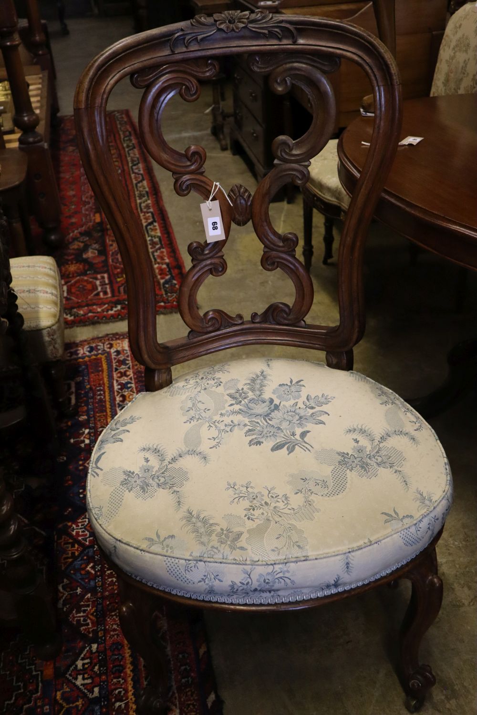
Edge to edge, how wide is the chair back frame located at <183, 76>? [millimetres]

442 mm

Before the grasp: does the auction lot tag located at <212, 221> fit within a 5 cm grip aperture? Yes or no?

yes

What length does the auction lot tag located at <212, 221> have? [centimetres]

Approximately 5.5 cm.

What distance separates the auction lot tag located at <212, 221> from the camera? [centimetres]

Roughly 136.0 cm.

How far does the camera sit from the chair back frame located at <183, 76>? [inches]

50.1 in from the camera.

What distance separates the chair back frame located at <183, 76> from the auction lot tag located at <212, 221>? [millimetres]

199 mm or so.

